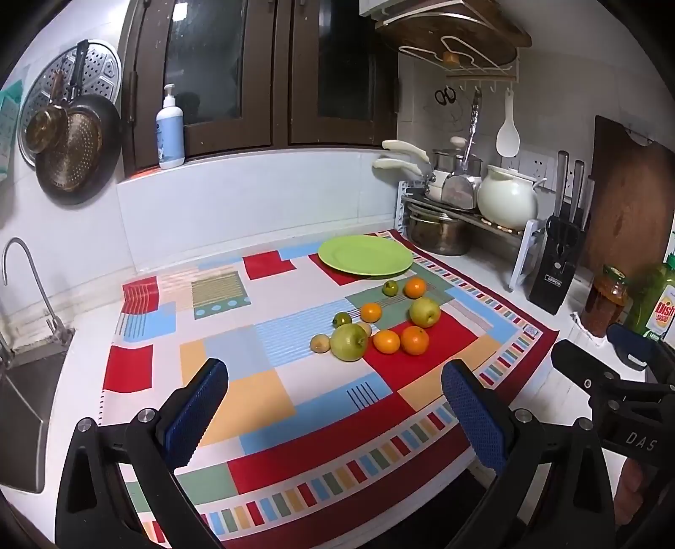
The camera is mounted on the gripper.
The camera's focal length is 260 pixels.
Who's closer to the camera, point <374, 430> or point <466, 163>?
point <374, 430>
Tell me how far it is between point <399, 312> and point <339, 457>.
approximately 27.2 cm
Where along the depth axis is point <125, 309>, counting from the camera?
approximately 39.5 cm
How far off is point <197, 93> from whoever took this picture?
approximately 40.9 cm
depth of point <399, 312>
approximately 43.6 cm
